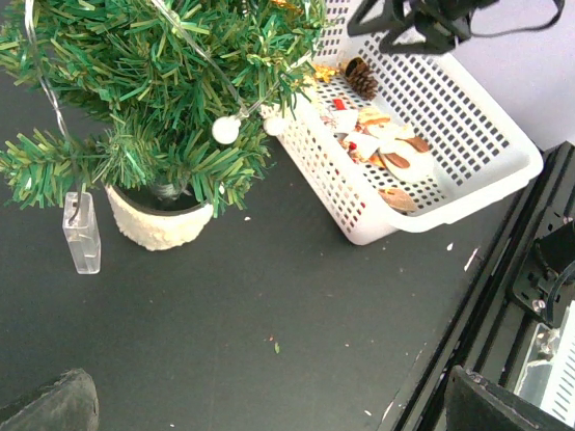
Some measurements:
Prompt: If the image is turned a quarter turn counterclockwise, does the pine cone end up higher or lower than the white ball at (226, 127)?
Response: higher

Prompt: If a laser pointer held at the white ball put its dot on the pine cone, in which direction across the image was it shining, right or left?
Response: right

